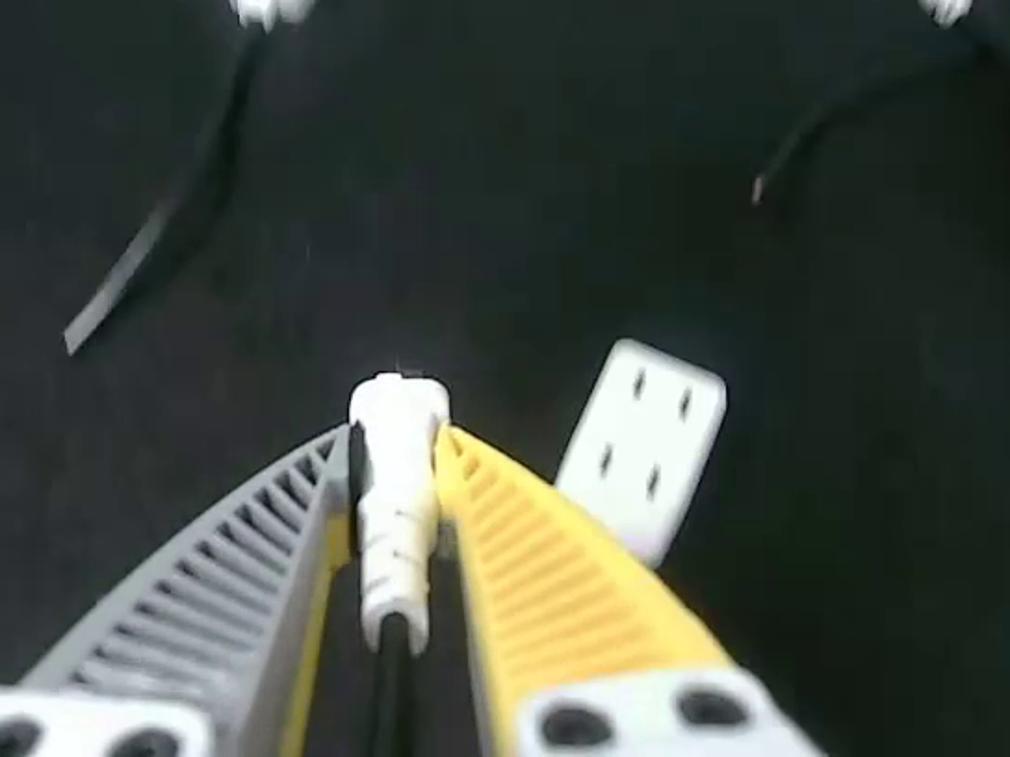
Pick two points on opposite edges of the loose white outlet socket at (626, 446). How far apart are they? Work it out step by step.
Real size ≈ 3.2 cm
Edges: (576, 425), (701, 477)
Size in pixels = √((701 - 576)² + (477 - 425)²) = 135 px
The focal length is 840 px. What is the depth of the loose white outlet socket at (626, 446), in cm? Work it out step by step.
Depth = focal length × real size / size in pixels = 840 × 3.2 / 135 = 19.9 cm
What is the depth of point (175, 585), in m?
0.090
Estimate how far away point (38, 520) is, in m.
0.223
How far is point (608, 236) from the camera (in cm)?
24.7
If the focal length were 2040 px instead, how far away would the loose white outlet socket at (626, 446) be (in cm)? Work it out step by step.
Depth = focal length × real size / size in pixels = 2040 × 3.2 / 135 = 48.4 cm
